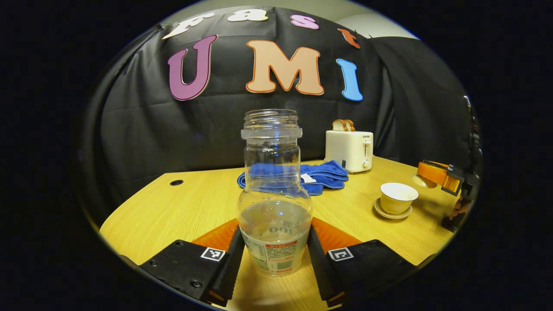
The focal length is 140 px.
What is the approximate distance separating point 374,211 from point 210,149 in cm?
59.5

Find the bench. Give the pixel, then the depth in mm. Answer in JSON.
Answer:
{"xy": [181, 207], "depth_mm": 257}

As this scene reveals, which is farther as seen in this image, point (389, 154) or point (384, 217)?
point (389, 154)

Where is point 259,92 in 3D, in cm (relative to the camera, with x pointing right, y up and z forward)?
(-6.4, 29.4, 48.7)

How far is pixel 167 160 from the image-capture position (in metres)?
0.49

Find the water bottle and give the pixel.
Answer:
(274, 203)

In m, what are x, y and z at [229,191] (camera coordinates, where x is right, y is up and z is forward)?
(-0.133, -0.105, 0.365)

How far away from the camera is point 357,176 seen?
0.41m

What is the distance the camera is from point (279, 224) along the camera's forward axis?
84mm

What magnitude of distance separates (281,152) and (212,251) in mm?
89

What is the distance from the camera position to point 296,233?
0.282ft

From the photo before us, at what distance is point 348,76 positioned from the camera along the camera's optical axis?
0.56 metres

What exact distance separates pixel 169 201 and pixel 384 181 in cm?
66.0

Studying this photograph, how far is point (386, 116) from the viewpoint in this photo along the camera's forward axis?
0.70 meters

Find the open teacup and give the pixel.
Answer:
(398, 197)

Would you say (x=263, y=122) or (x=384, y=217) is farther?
(x=384, y=217)

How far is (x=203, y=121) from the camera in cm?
48.1

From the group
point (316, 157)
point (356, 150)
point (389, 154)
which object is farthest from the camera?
point (389, 154)

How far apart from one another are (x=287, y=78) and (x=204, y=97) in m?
0.34

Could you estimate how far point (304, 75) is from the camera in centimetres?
49.7
